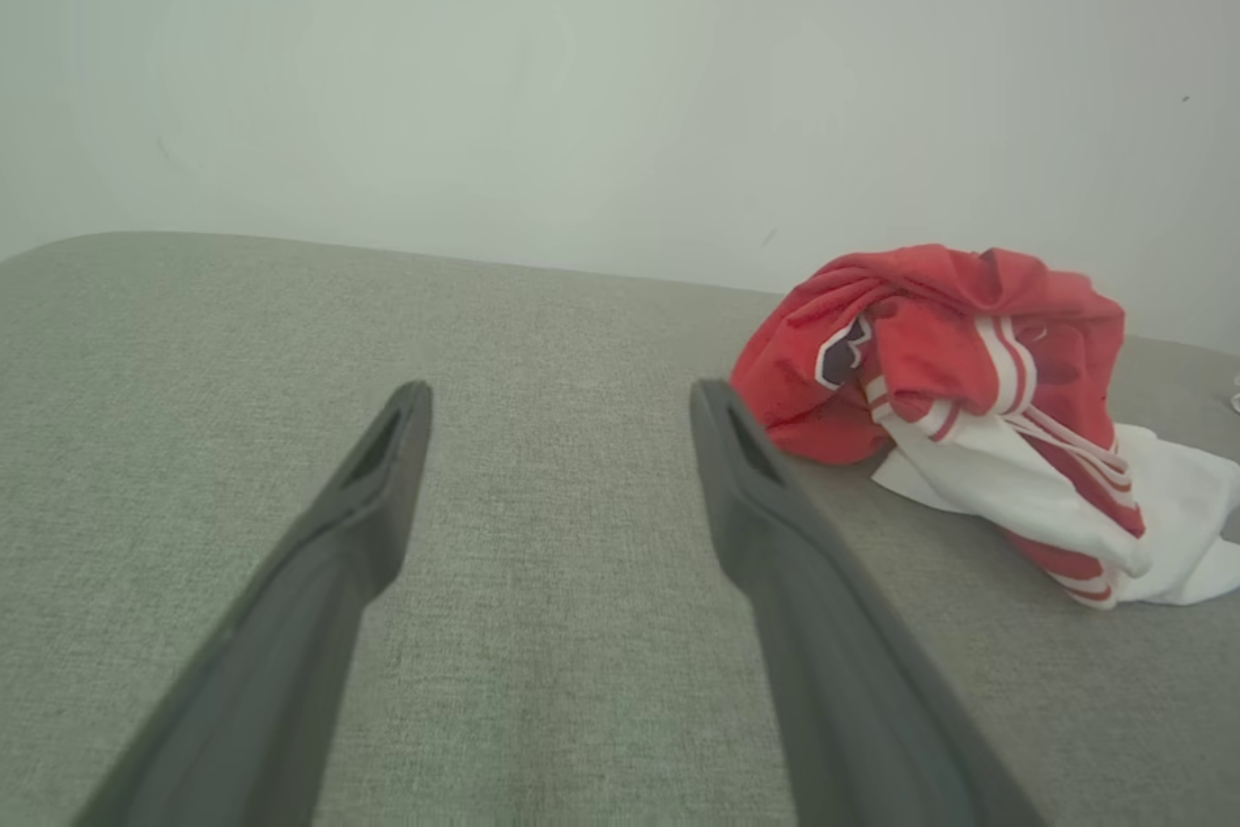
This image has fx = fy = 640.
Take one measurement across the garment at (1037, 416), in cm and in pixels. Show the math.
Real span ≈ 20.8 cm
Endpoints: (792, 291), (1227, 513)
Apparent span = √((1227 − 792)² + (513 − 291)²) = 488 px
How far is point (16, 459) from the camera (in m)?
0.25
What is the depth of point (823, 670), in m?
0.07
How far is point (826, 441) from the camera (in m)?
0.28
